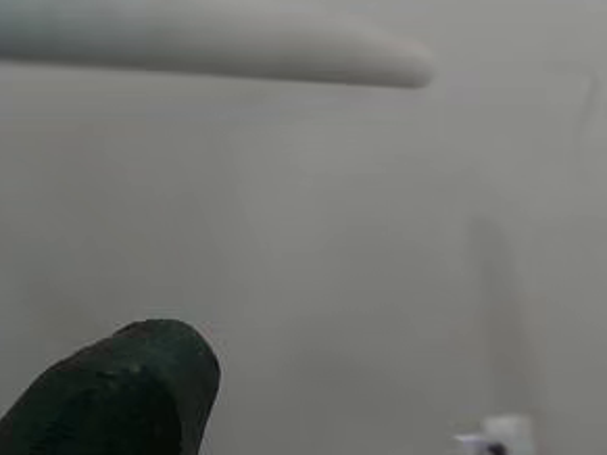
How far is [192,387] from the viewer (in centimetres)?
9.4

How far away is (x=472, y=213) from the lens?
0.65 metres

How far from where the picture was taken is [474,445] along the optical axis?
1.308 ft

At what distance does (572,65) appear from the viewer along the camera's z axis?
24.27 inches

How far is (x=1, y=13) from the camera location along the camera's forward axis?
20.0 cm

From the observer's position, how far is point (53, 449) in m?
0.07
